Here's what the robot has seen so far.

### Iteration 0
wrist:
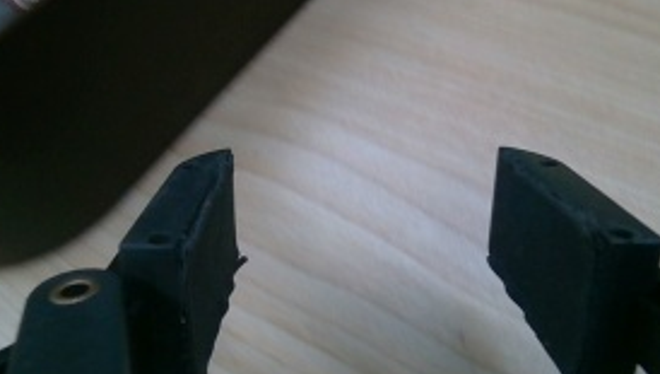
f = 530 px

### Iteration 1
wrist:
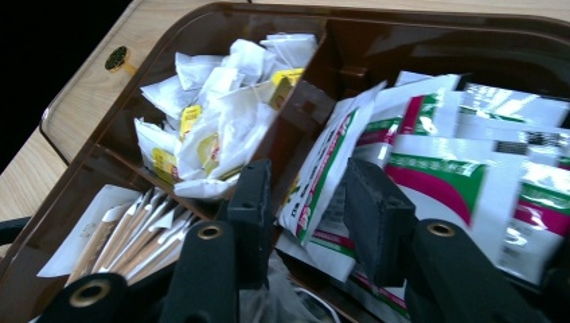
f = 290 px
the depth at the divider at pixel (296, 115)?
16.2 cm

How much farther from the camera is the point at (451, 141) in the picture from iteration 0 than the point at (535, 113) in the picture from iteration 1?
3.7 cm

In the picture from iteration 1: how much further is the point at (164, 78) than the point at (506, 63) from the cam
9.8 cm

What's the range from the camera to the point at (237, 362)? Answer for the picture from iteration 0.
12.9 cm

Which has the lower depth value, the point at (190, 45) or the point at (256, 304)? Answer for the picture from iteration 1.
The point at (256, 304)

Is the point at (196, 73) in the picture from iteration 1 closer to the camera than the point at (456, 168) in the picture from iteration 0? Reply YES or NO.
NO

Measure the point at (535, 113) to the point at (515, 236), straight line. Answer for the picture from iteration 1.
5.3 cm

